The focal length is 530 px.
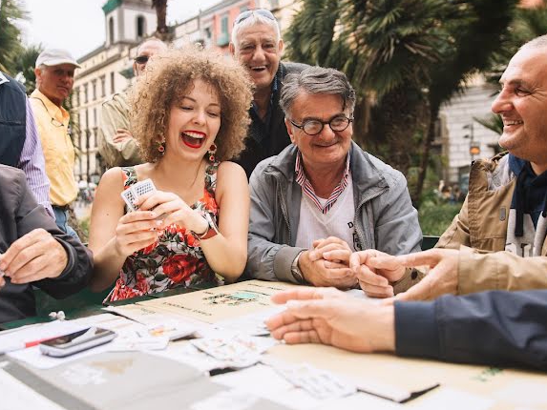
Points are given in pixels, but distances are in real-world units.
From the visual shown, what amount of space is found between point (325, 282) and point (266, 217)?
0.73m

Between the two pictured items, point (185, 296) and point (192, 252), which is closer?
point (185, 296)

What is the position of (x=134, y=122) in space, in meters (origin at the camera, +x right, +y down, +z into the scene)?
(-0.75, -0.45, 2.81)

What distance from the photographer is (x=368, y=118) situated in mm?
10864

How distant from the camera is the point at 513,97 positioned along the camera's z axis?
86.7 inches

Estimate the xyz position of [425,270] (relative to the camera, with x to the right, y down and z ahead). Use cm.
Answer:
(56, 24, 202)

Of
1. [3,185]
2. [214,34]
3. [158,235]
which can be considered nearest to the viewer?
[3,185]

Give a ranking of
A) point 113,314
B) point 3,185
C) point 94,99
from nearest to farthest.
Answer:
point 113,314 → point 3,185 → point 94,99

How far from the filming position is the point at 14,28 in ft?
32.1

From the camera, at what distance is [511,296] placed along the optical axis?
4.14 ft

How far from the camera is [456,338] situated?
1211 mm

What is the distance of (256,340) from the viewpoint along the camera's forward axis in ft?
4.42

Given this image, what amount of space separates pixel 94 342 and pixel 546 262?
1258 millimetres

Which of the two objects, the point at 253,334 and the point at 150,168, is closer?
the point at 253,334

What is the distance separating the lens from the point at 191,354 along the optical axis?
1237 millimetres

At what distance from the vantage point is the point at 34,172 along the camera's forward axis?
10.9 feet

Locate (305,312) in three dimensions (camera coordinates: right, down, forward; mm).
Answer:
(82, 276, 1370)

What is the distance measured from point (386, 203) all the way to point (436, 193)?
16.8 m

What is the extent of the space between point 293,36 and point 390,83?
4.54m

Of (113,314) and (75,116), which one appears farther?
(75,116)

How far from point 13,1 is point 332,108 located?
9603mm

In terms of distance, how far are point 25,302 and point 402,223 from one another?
1.69 metres

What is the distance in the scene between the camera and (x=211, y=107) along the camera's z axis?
2631mm
